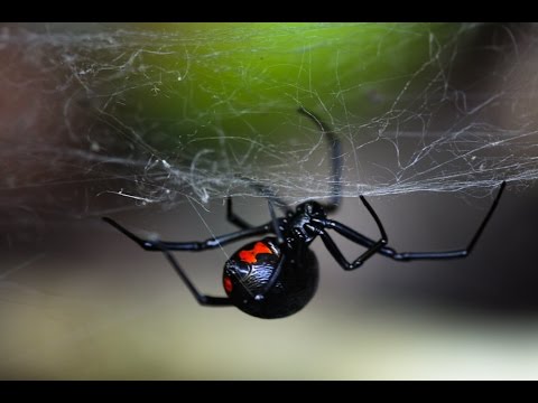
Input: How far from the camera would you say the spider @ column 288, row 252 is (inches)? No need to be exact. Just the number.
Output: 3
